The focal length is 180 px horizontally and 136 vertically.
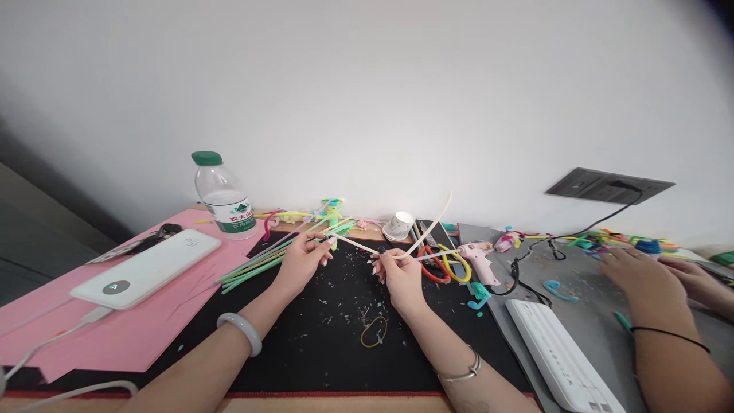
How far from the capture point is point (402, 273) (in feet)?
0.902

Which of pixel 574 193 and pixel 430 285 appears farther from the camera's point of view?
pixel 574 193

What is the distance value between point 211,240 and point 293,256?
0.600 ft

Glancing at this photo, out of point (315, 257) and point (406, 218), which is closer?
point (315, 257)

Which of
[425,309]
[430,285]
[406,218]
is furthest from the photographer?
[406,218]

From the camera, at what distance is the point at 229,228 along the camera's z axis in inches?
13.40

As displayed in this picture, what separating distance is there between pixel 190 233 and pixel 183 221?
115mm

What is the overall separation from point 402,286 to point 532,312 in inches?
9.64

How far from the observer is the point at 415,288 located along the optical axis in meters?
0.266

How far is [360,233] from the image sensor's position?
460mm

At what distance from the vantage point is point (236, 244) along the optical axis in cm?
36.3

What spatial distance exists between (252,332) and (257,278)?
0.133 metres

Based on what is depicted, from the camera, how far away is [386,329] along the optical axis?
10.73 inches

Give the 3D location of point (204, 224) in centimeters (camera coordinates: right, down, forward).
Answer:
(-35.2, 5.1, 39.1)

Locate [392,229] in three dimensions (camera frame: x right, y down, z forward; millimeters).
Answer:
(62, 73, 443)

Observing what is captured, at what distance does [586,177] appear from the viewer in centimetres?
39.8

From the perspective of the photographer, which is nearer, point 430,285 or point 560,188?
point 430,285

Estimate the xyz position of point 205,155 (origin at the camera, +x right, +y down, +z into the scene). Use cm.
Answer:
(-22.7, -9.6, 25.5)

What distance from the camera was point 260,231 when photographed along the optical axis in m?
0.417

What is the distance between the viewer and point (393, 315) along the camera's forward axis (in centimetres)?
29.2

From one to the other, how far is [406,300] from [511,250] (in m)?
0.389

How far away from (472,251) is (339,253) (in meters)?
0.294

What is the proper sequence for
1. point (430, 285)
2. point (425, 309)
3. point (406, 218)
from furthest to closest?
point (406, 218)
point (430, 285)
point (425, 309)
